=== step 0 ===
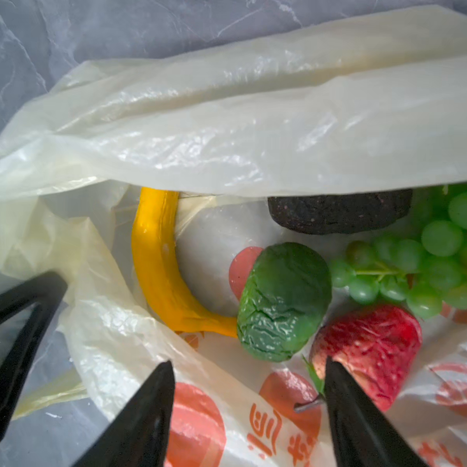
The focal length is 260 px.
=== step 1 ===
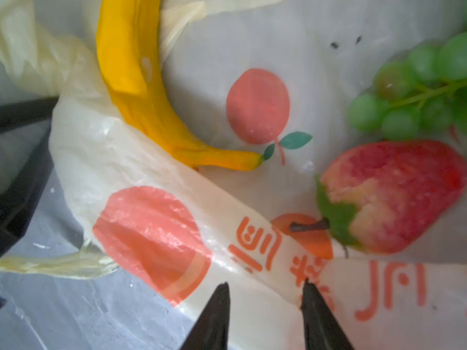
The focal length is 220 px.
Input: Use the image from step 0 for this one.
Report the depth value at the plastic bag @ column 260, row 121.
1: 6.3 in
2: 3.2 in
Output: 2
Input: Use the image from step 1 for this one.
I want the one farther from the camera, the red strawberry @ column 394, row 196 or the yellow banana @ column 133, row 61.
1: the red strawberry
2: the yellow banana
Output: 2
